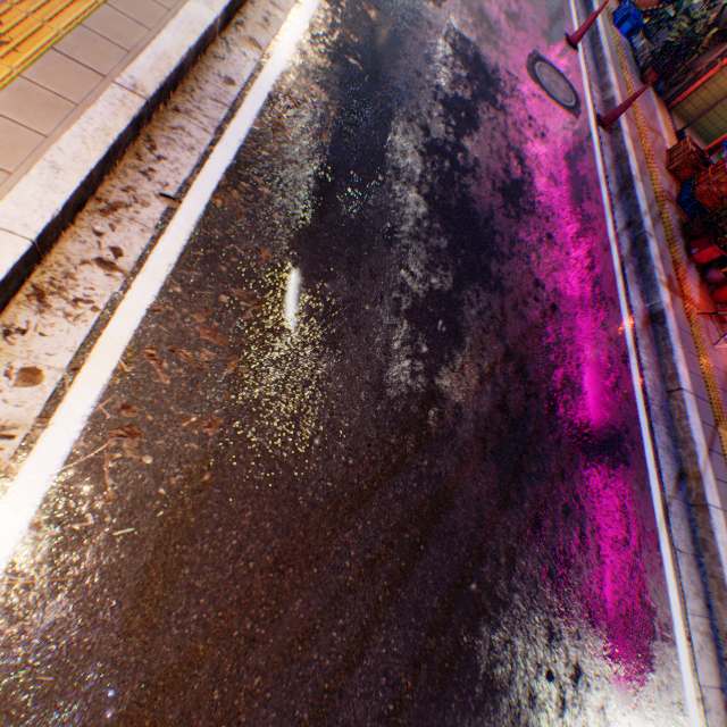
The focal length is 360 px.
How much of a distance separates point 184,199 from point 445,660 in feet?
12.0

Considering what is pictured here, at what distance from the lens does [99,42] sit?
257 centimetres

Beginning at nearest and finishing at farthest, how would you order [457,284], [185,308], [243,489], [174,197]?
1. [243,489]
2. [185,308]
3. [174,197]
4. [457,284]

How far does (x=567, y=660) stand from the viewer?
108 inches

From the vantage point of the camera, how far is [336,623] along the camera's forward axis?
2.15 m

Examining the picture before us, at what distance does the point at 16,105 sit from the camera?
7.11ft

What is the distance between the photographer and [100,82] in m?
2.46

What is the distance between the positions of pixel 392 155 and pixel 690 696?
5.79m

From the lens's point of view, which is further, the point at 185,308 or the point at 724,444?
the point at 724,444

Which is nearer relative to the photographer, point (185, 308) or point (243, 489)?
point (243, 489)

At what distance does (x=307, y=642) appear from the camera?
2057 millimetres

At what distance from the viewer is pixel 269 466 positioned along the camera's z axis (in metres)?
2.29

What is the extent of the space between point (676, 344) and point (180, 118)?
6.24m

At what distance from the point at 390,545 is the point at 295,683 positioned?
34.9 inches

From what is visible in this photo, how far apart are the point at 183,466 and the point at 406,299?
2206 mm

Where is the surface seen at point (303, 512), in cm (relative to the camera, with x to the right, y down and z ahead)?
(-37, 94, 229)

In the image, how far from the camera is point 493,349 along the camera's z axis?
3584 mm

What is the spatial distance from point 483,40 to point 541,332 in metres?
5.51

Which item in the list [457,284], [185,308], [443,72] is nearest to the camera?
[185,308]

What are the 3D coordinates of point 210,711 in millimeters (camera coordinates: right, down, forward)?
(-749, 1706, 1781)

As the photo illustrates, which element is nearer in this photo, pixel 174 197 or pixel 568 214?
pixel 174 197

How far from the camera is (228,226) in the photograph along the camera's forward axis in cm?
276

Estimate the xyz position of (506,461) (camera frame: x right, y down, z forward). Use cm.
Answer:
(124, 85, 316)
